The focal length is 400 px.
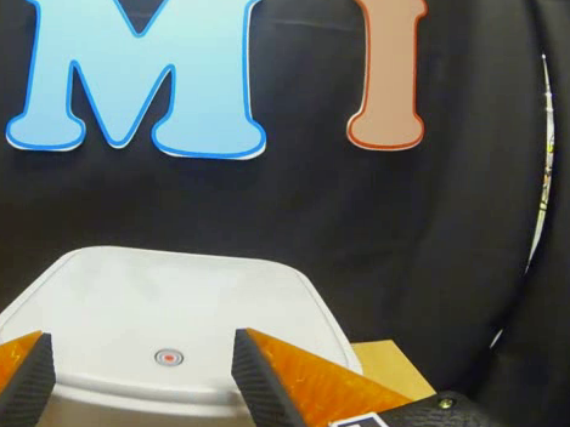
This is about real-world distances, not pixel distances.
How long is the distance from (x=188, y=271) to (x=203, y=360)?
13.2cm

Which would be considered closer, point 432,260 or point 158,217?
point 158,217

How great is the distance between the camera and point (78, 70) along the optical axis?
0.429m

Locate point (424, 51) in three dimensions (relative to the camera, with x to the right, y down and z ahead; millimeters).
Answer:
(261, -289, 580)

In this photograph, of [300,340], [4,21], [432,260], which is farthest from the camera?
[432,260]

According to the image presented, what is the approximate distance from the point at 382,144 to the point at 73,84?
473mm

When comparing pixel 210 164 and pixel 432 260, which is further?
pixel 432 260

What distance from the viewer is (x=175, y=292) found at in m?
0.266

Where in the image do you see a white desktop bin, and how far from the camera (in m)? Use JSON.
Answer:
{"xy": [158, 405], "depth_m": 0.153}

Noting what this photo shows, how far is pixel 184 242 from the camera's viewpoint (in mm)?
550

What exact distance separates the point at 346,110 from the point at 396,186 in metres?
0.168

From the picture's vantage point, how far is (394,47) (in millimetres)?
555

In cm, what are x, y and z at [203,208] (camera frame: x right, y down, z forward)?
(-11.5, -0.9, 53.8)

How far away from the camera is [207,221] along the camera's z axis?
547 mm

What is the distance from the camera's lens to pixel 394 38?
1.808 feet

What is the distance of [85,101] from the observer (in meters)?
0.442

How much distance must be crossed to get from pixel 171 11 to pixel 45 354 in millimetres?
499

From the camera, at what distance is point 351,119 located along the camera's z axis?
56.5cm
